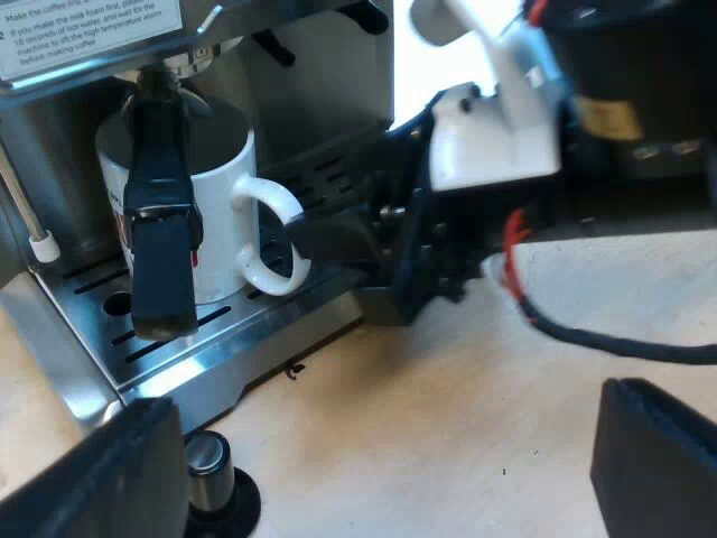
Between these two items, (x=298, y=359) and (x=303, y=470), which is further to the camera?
(x=298, y=359)

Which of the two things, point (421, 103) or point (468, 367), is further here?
point (421, 103)

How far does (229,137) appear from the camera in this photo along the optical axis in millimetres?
362

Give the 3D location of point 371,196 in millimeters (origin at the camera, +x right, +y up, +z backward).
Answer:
(2, 39, -294)

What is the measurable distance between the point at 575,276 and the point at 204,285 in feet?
0.947

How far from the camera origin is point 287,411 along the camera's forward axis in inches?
16.65

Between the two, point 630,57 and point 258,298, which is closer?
point 630,57

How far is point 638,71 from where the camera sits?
0.638 ft

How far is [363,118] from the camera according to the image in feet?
1.747

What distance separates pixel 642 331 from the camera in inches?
19.45

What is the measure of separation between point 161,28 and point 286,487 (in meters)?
0.251

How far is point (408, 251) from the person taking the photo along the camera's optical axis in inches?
10.03

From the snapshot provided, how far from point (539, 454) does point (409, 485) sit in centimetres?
8.5

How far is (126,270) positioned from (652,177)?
30.8 centimetres

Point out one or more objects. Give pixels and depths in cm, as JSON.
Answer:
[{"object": "espresso machine", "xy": [319, 95], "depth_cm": 48.6}, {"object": "printed instruction label", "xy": [89, 34], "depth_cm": 24.1}]

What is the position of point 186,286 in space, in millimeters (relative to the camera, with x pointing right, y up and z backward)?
(-61, 0, -231)

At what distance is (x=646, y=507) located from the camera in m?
0.101

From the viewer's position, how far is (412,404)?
435mm
